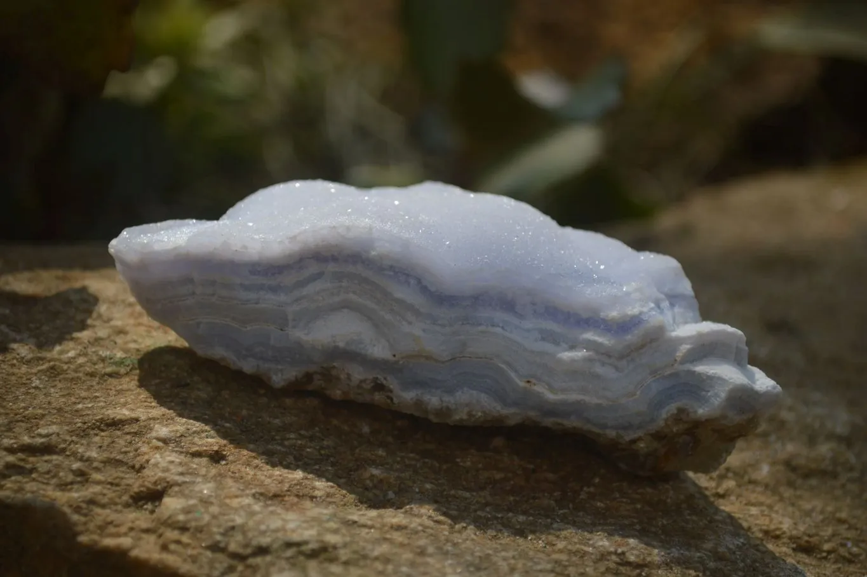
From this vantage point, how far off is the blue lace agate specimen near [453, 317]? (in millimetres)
Depth: 208 millimeters.
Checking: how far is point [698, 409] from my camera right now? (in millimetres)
Estimated at 208 millimeters.
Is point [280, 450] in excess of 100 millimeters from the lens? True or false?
true
